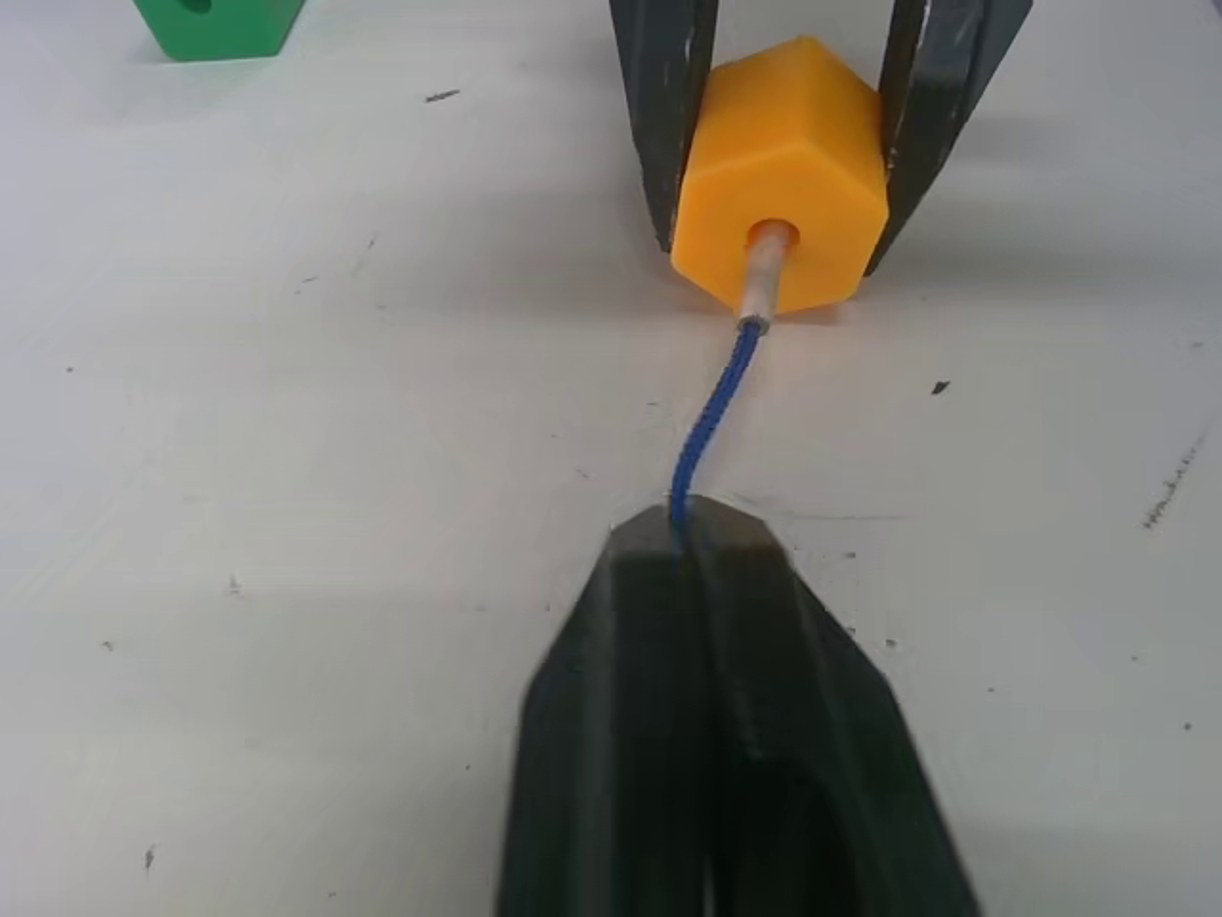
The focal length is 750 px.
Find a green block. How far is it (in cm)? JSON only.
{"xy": [193, 29], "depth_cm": 17.2}
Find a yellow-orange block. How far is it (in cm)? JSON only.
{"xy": [787, 148], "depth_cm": 9.6}
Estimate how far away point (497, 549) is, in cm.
10.3
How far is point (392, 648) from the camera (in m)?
0.097
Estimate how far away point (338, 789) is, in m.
0.088
